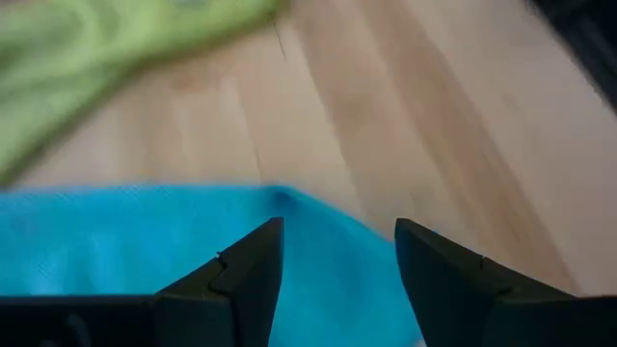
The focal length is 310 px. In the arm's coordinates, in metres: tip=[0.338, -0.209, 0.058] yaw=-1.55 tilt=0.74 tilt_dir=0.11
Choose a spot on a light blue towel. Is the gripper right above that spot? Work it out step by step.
Light blue towel: pixel (126, 260)
Where the gripper would land: (340, 252)
Gap right in the picture ≈ -0.113 m
Gap up in the picture ≈ -0.004 m
Picture right, in the arm's axes = (cos(yaw), sin(yaw)) = (cos(-1.55), sin(-1.55)) = (0.021, -1.000)
Picture up, in the arm's axes = (-sin(yaw), cos(yaw)) = (1.000, 0.021)
Move = gap right × picture right + gap up × picture up = -0.113 × (0.021, -1.000) + (-0.004) × (1.000, 0.021) = (-0.006, 0.113) m
Target = tip + move = (0.338, -0.209) + (-0.006, 0.113) = (0.332, -0.096) m
Length of the move = √((-0.006)² + 0.113²) = 0.113 m
Lined up (within 0.02 m)? 0.113 ≥ 0.02, so no
